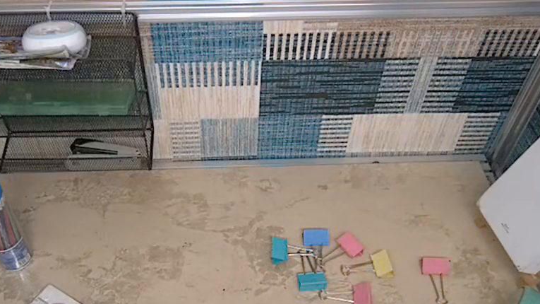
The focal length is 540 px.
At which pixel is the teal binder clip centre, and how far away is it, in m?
(305, 283), 1.019 m
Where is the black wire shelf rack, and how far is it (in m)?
(51, 90), 1.085 m
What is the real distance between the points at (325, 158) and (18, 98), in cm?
68.6
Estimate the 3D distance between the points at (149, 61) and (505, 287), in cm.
81.4
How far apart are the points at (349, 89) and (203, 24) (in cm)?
33.9
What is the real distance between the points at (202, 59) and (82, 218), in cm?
41.8
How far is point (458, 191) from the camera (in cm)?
117.9
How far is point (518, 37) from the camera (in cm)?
103.8
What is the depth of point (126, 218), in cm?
114.6
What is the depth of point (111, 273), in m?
1.051
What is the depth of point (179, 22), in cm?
100.3
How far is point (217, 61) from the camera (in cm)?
107.3
